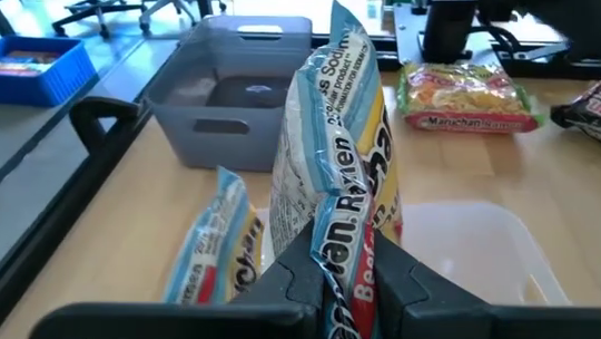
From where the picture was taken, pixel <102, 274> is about 28.5 cm away.
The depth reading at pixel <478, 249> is 29.2 cm.
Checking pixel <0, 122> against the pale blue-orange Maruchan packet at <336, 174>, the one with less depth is the pale blue-orange Maruchan packet at <336, 174>.
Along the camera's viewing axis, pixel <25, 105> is 203.7 cm out.
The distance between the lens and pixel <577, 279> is 27.0 cm.
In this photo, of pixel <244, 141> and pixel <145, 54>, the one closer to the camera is pixel <244, 141>.
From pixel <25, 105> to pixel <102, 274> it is 230.2 cm.
